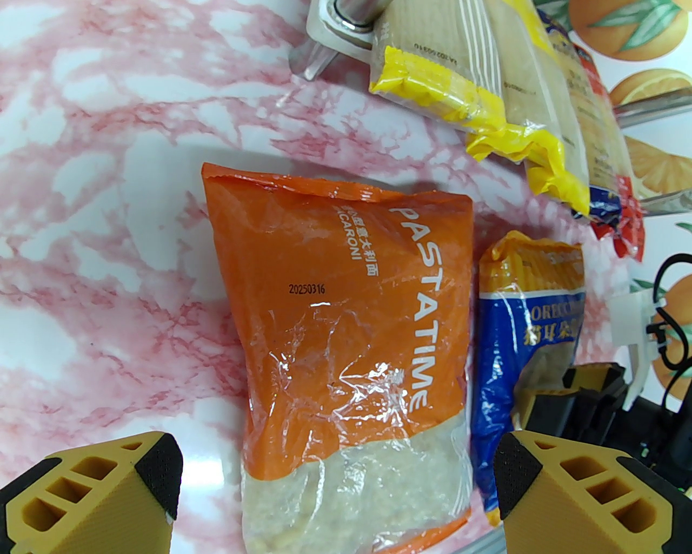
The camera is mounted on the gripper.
Operator: 26 cm: is the orange macaroni bag at 334,302 farther than that from the camera?
Robot: No
Operator: 41 cm: is pixel 358,315 farther than that from the camera?
Robot: No
Operator: 31 cm: is pixel 344,199 farther than that from the camera?
Robot: No
Operator: 30 cm: is pixel 332,533 farther than that from the camera?
Robot: No
Operator: 11 cm: is pixel 176,274 farther than that from the camera?
Robot: Yes
Operator: 20 cm: is pixel 550,314 farther than that from the camera?
Robot: Yes
Operator: distance camera pixel 119,81
No need to be exact. Tell me briefly.
Robot: The distance from the camera to pixel 119,81 is 16 cm.
Operator: At what distance from the camera does pixel 301,358 appear? No need to be exact. Tell me briefly.
Robot: The z-distance from the camera to pixel 301,358 is 16 cm.
